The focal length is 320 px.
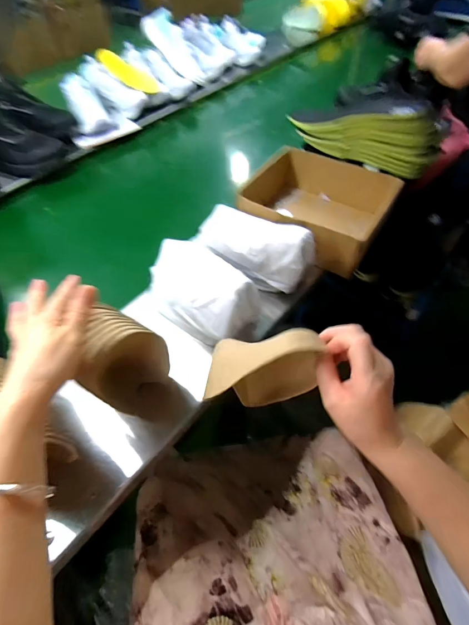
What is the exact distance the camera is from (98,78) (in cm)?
94.9

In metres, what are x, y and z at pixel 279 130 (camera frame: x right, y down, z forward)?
(0.141, -0.562, 0.951)

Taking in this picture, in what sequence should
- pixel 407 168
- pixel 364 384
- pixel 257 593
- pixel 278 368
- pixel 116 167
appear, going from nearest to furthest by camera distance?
pixel 364 384 < pixel 278 368 < pixel 257 593 < pixel 407 168 < pixel 116 167

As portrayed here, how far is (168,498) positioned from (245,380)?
12.83 inches

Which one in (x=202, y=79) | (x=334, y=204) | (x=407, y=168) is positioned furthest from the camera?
(x=202, y=79)

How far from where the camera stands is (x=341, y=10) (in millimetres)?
1340

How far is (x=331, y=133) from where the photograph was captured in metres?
0.649

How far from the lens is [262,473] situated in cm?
71.9

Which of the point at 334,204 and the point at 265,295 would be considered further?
the point at 334,204

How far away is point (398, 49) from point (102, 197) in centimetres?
134.0

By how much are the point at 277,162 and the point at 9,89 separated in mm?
759

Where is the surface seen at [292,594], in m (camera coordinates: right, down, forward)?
(0.088, 0.428, 0.498)

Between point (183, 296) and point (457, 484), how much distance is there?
39.8cm

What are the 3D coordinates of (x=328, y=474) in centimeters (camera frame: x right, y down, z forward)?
(17.9, 30.7, 61.1)

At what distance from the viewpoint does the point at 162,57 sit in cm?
101.1

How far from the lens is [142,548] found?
1.765ft

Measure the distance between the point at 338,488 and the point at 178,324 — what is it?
0.412 metres

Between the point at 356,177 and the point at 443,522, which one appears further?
the point at 356,177

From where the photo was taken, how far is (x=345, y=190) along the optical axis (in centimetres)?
69.3

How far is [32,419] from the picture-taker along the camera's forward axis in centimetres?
26.9

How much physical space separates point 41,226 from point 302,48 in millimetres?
1469

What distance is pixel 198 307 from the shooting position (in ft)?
1.619

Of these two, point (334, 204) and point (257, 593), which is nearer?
point (257, 593)
